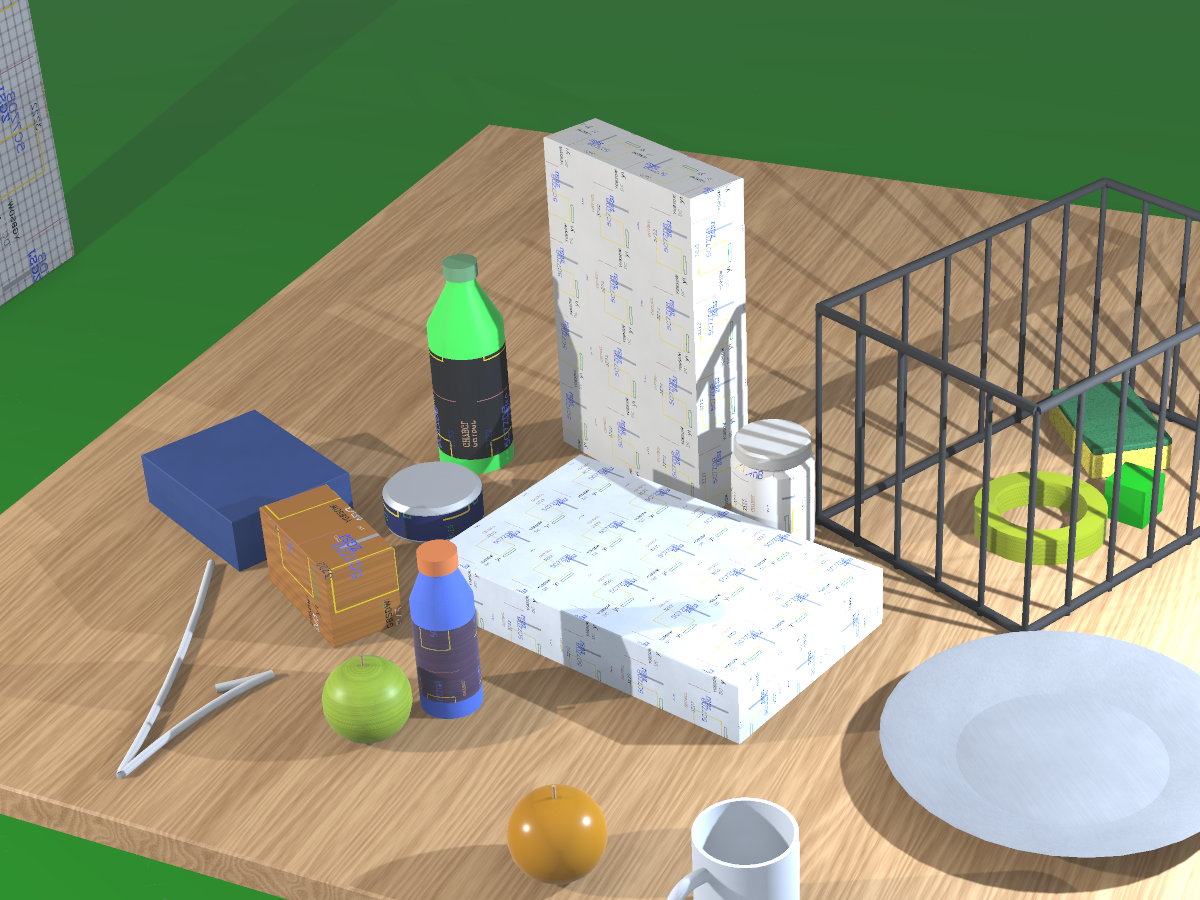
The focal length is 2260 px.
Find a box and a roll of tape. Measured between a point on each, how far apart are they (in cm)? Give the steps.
Box: pixel (648, 306), depth ≈ 187.3 cm
Roll of tape: pixel (1045, 541), depth ≈ 183.0 cm
Gap in the image plane ≈ 37.4 cm
Depth gap = 187.3 - 183.0 = 4.3 cm
Total distance = √(gap in the image plane² + depth gap²) = √(37.4² + 4.3²) = 37.6 cm
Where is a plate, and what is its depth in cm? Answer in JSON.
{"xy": [1051, 743], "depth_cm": 163.7}
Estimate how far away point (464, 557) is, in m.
1.798
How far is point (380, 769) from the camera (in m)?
1.656
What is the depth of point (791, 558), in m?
1.774
